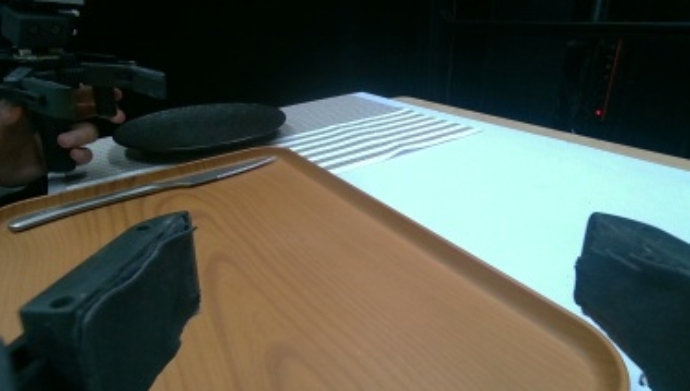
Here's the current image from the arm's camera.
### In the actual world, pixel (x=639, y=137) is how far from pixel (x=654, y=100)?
14.2 centimetres

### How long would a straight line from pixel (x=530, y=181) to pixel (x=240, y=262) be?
27.0 centimetres

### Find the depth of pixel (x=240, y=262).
26.0 centimetres

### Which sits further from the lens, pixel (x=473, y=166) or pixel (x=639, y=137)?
Pixel (x=639, y=137)

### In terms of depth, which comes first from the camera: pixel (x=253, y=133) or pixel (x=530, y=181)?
Pixel (x=530, y=181)

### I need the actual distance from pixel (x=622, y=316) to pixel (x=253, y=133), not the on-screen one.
46.6 centimetres

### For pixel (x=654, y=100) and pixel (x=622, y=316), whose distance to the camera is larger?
Pixel (x=654, y=100)

